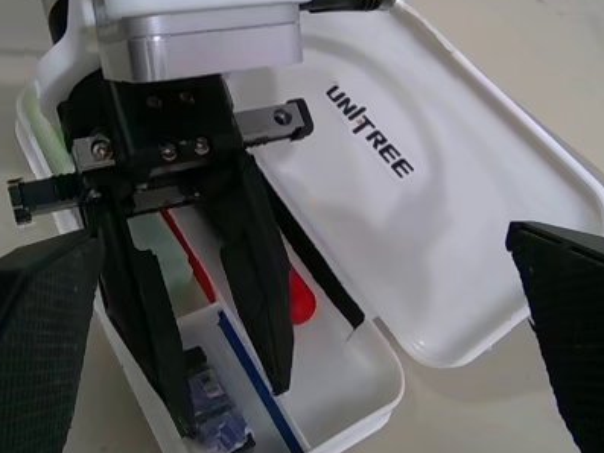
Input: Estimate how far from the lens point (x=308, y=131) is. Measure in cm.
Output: Maybe 20.3 centimetres.
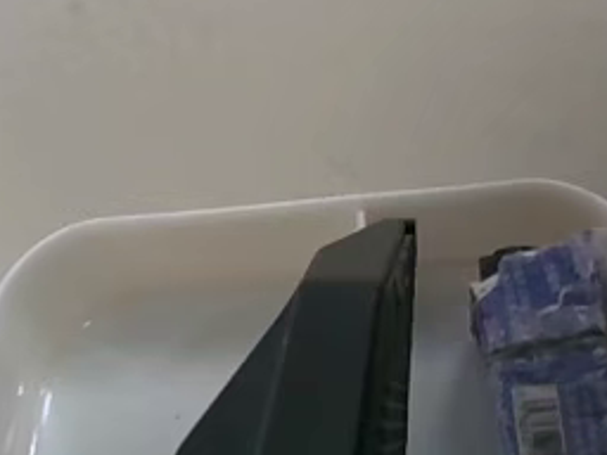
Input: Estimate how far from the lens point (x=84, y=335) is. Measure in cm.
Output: Maybe 14.1 centimetres.
